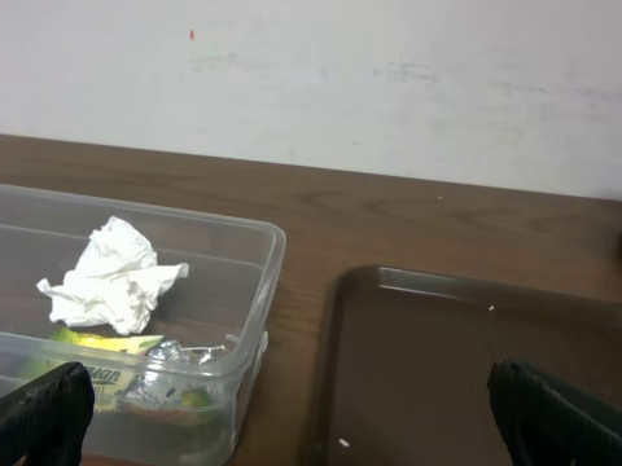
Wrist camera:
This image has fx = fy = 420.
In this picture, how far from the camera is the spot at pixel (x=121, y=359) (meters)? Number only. 0.182
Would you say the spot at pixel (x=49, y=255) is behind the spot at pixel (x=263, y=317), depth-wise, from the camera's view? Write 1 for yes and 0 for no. 1
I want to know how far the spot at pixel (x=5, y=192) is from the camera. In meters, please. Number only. 0.300
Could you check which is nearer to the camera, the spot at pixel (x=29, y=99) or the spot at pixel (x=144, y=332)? spot at pixel (x=144, y=332)
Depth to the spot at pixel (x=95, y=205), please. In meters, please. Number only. 0.295
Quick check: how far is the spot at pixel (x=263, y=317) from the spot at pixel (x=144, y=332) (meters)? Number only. 0.148
